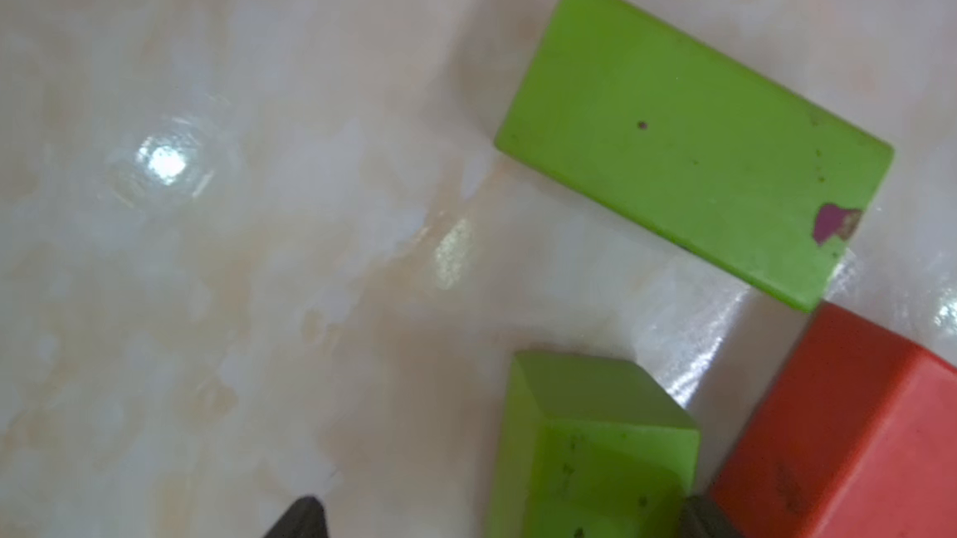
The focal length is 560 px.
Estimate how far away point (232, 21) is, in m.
0.119
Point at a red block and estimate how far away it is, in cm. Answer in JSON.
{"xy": [874, 474], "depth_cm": 9.6}
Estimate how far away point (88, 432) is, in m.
0.128
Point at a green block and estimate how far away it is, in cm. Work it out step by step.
Pixel: (642, 118)
Opposite edges: (533, 60), (853, 230)
Apparent size = √((853 − 533)² + (230 − 60)²) = 362 px
Real size ≈ 5.8 cm
Distance from the camera = focal length × real size ÷ apparent size = 560 × 5.8 ÷ 362 = 9.0 cm
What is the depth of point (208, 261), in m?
0.124
